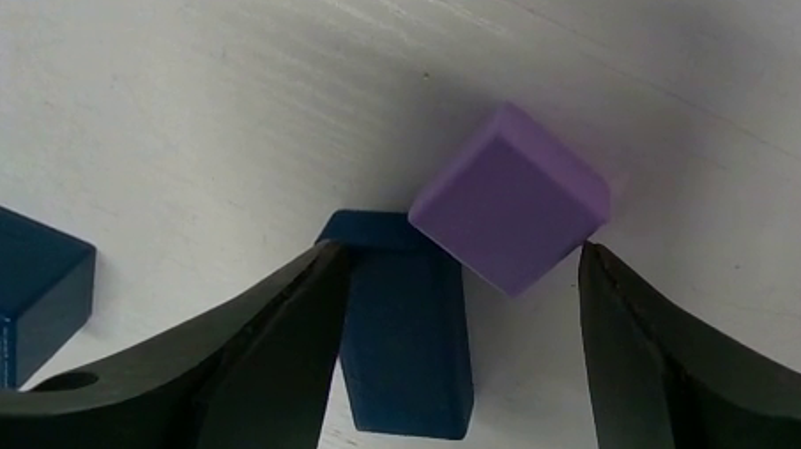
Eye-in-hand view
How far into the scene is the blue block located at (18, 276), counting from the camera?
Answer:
6.6 inches
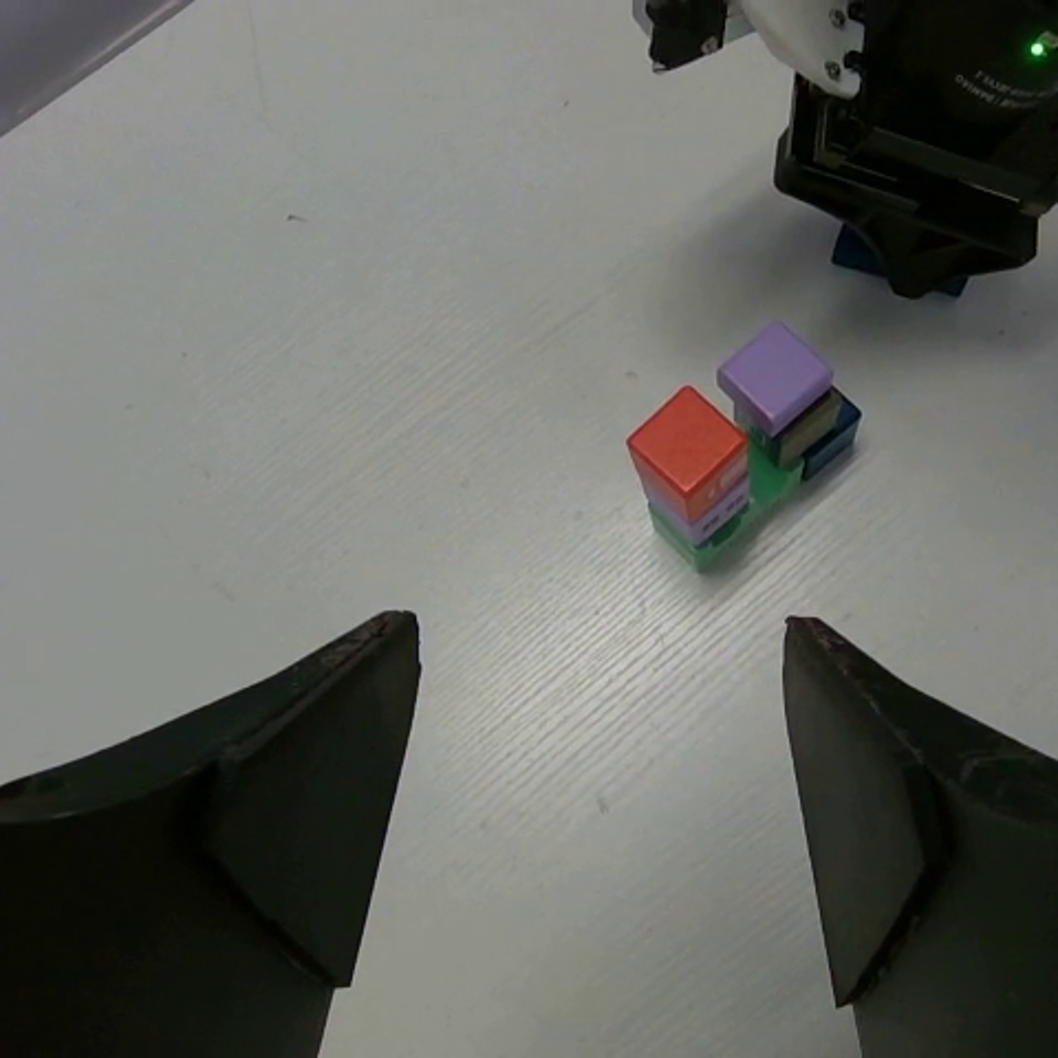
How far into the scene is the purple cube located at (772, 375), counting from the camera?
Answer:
12.1 inches
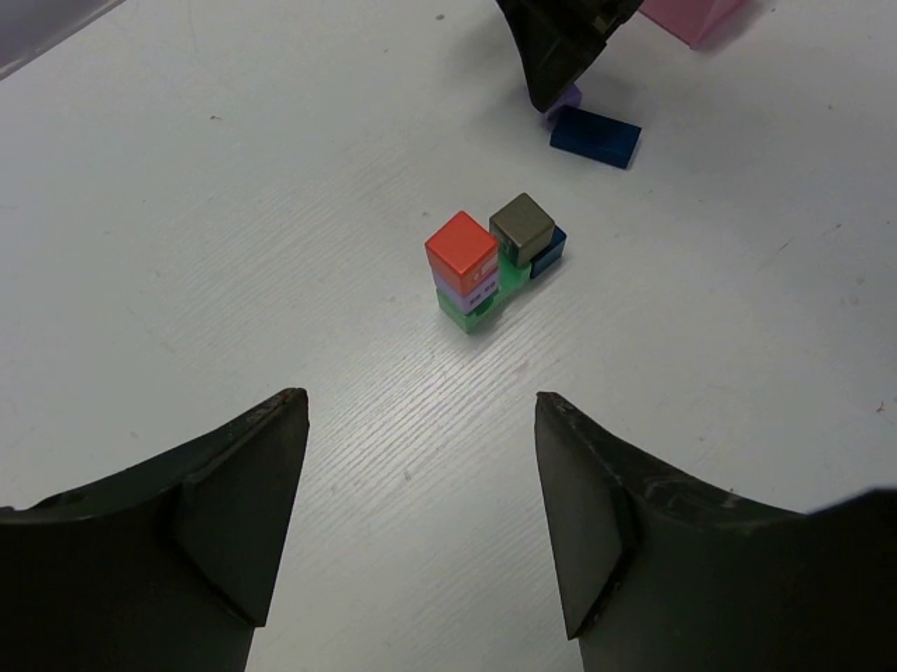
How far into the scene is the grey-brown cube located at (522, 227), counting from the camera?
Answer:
13.0 inches
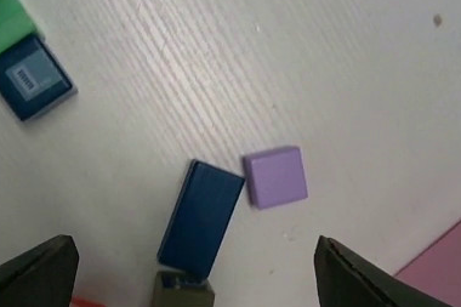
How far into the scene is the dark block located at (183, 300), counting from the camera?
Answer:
9.7 inches
